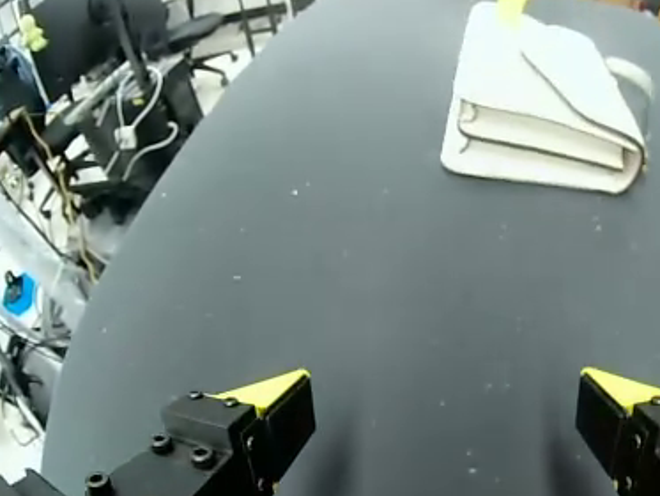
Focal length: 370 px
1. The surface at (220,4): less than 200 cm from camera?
nope
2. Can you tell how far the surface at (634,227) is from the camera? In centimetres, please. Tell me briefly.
18.1 cm.
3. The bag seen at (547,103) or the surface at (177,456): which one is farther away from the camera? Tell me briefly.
The bag seen at (547,103) is farther.
